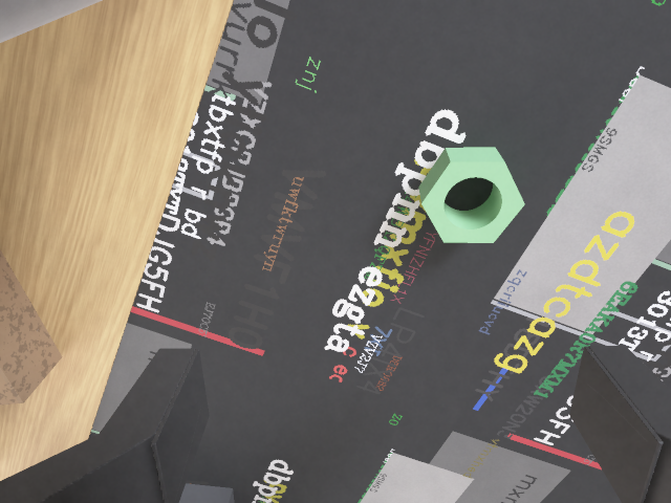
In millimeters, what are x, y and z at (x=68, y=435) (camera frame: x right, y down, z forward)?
(-124, 86, 230)

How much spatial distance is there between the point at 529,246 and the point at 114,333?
160 millimetres

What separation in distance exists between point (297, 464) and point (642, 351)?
151 millimetres

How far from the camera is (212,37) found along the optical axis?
5.52 inches

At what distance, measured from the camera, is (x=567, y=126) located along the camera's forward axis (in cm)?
14.5

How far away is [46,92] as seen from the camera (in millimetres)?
152

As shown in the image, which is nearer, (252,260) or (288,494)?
(252,260)

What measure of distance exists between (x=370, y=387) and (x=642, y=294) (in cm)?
10.4

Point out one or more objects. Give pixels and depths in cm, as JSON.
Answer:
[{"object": "nut", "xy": [480, 217], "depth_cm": 15.3}]

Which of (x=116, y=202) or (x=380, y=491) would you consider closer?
(x=116, y=202)

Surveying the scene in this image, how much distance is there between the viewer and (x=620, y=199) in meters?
0.15

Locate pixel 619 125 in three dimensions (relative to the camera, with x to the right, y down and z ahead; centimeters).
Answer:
(8.2, -3.7, 14.3)

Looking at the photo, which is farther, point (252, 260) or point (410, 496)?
point (410, 496)

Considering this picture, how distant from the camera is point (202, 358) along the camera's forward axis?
0.20m

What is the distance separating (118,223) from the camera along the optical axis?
0.566ft

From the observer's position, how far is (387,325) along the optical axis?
0.608 ft

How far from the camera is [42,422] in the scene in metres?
0.23
